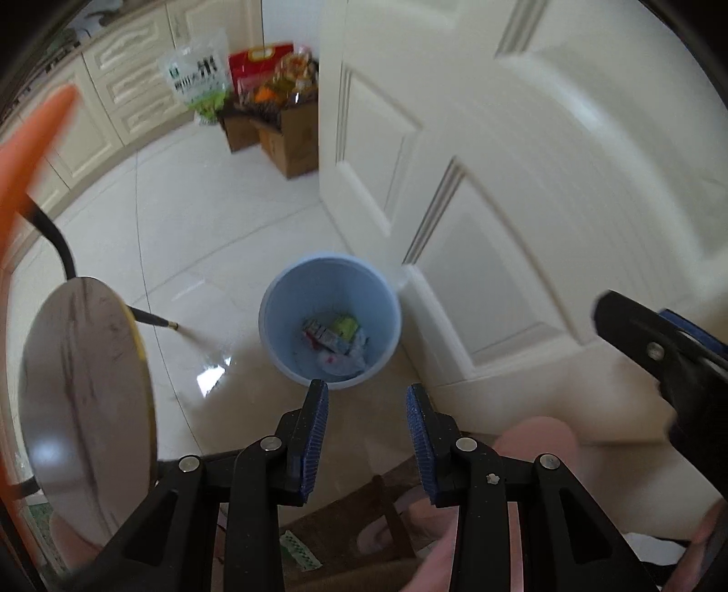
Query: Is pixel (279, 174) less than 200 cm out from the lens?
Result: yes
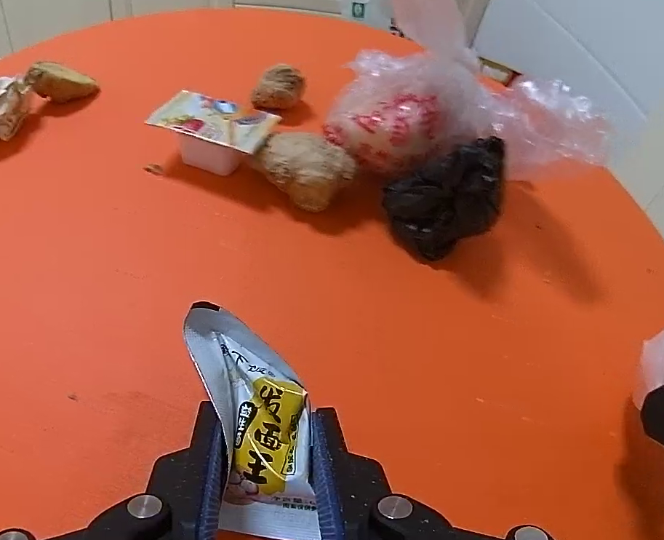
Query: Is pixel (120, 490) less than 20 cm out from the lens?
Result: yes
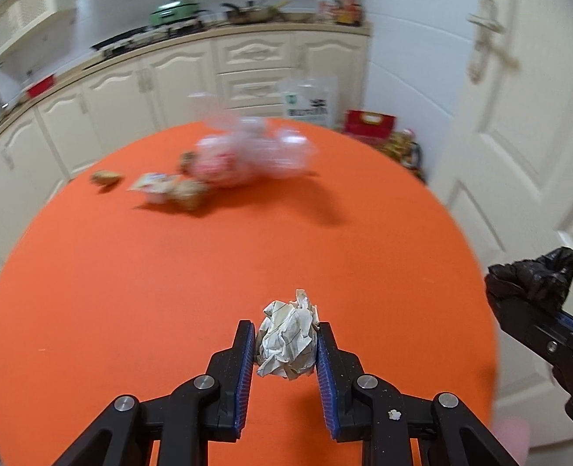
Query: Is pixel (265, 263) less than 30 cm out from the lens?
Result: yes
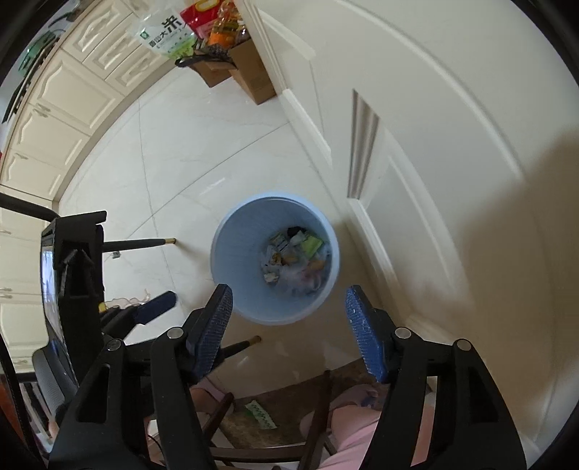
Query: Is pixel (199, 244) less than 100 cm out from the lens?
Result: yes
